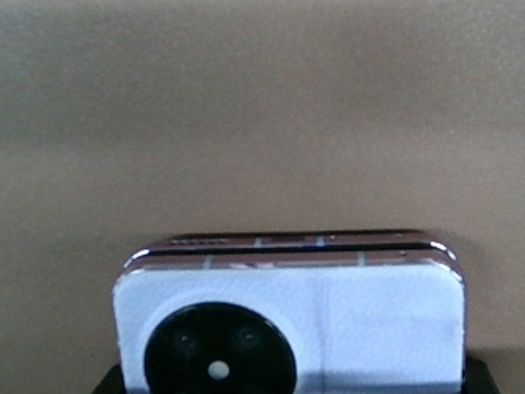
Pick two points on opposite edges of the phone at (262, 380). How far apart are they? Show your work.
Real span ≈ 7.0 cm
Opposite edges: (124, 380), (459, 380)
Apparent span = 459 − 124 = 335 px
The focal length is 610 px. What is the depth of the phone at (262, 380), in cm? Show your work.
Distance = focal length × real span / apparent span = 610 × 7.0 / 335 = 12.7 cm
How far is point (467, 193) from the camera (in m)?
0.133
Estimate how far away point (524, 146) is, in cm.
13.0
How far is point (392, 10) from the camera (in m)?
0.124
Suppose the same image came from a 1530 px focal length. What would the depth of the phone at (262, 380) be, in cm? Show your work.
Distance = focal length × real span / apparent span = 1530 × 7.0 / 335 = 32.0 cm
